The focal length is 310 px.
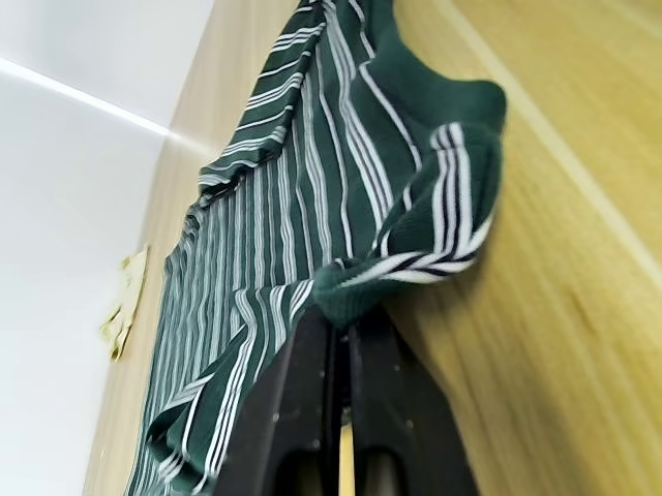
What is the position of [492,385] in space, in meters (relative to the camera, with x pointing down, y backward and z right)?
(0.028, -0.077, 0.038)

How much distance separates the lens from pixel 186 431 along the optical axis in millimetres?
145

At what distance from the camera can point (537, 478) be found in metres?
0.067

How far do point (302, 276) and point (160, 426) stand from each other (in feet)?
0.399

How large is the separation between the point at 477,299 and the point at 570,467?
0.039m

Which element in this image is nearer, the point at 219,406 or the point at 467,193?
the point at 467,193

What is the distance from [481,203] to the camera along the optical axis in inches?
2.96

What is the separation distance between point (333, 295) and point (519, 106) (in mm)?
72

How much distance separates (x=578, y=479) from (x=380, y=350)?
46mm

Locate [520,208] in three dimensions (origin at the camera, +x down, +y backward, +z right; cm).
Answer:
(-1.6, -8.0, 4.7)

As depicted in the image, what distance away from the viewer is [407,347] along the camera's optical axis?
7.0 cm

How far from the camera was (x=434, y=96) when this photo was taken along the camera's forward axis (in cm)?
9.2

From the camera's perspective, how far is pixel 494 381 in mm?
76

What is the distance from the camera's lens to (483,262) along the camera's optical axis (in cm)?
8.1

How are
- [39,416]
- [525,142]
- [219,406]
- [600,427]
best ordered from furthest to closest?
[39,416], [219,406], [525,142], [600,427]

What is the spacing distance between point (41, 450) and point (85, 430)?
6.7 centimetres

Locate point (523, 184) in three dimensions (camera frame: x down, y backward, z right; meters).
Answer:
(-0.022, -0.080, 0.048)

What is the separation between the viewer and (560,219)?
0.241 ft

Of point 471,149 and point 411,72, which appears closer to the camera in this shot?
point 471,149

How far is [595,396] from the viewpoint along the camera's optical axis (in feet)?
0.204

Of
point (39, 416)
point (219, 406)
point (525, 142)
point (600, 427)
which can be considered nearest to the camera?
point (600, 427)

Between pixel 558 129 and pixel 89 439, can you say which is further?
pixel 89 439
